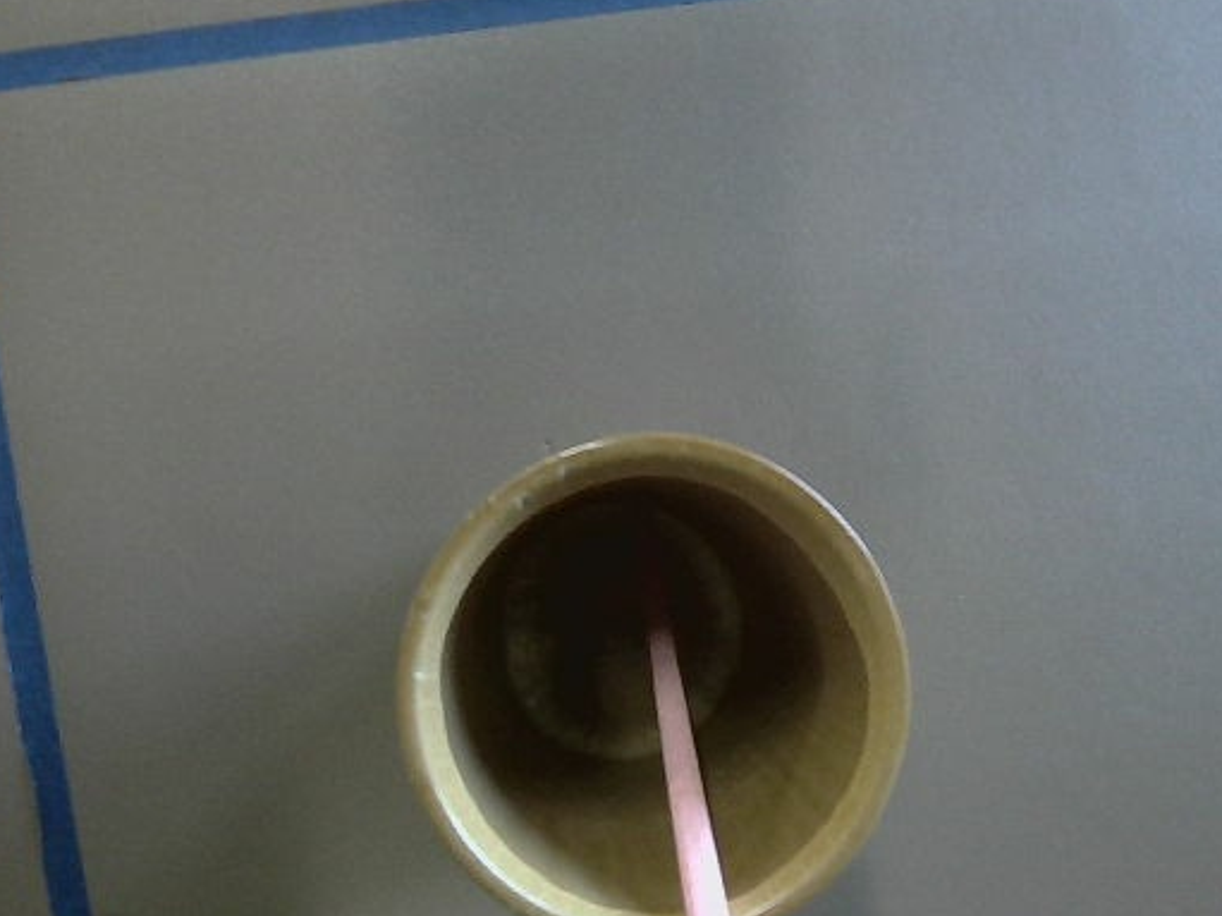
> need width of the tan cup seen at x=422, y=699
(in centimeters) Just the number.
8.1
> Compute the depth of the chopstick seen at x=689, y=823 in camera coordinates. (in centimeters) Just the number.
18.5
